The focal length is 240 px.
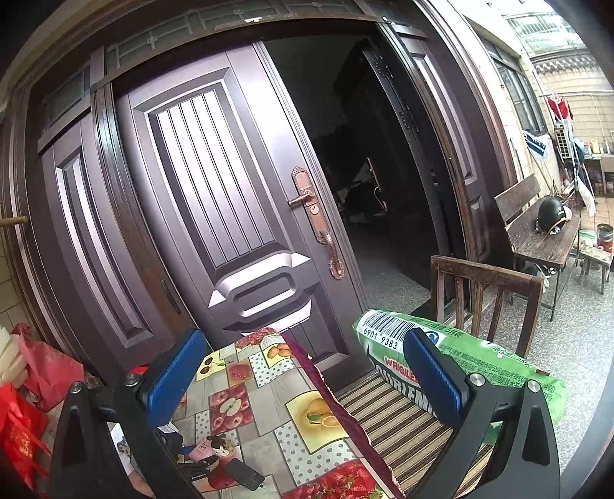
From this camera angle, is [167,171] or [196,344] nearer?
[196,344]

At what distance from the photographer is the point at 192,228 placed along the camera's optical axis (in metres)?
0.93

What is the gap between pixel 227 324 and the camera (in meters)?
1.03

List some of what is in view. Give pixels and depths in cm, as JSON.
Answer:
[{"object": "pack", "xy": [203, 449], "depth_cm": 35.1}, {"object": "wooden chair", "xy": [489, 272], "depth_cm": 41.5}]

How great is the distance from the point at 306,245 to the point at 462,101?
1622mm

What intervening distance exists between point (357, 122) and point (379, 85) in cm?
58.7

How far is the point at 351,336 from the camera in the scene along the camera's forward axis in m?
1.23

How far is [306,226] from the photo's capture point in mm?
1062

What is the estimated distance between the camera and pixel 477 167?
1340 mm

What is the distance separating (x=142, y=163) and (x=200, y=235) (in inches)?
17.24

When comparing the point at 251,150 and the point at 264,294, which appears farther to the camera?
the point at 264,294

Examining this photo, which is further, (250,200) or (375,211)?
(375,211)

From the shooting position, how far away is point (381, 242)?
2.93 metres

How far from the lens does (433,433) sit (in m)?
0.39

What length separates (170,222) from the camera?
0.90m

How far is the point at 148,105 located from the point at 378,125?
1527 mm

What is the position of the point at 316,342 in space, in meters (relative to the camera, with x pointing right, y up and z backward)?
(0.060, -0.430, -1.174)

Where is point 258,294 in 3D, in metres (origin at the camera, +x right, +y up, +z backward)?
(-0.208, -0.157, -1.051)
